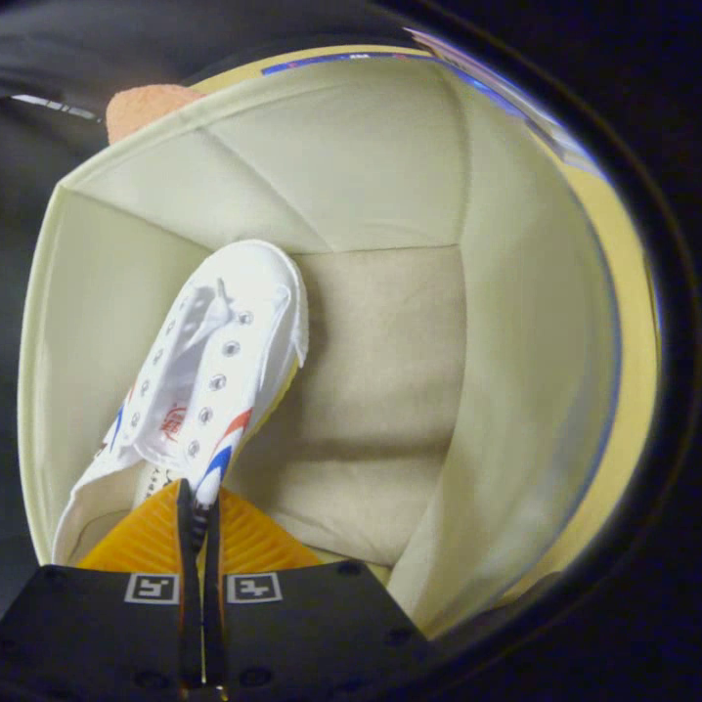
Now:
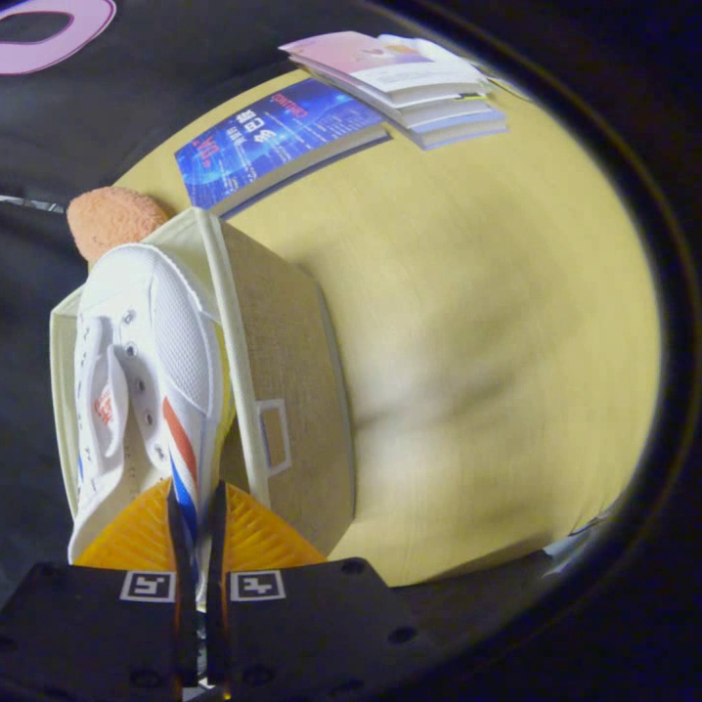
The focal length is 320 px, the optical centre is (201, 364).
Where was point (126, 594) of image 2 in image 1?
on the gripper
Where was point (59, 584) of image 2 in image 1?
on the gripper
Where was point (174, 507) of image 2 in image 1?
on the gripper
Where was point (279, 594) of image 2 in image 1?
on the gripper
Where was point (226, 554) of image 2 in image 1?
on the gripper
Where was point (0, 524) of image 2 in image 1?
out of view
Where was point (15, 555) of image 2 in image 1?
out of view
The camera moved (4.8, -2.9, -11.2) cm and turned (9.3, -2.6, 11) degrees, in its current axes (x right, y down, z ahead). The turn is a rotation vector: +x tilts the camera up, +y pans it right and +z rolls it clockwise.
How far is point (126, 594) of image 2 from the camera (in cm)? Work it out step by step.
In image 1: it moves with the camera, so can't triangulate
Depth ~ 5.7 cm
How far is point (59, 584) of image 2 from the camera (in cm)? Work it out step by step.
In image 1: it moves with the camera, so can't triangulate
Depth ~ 5.8 cm
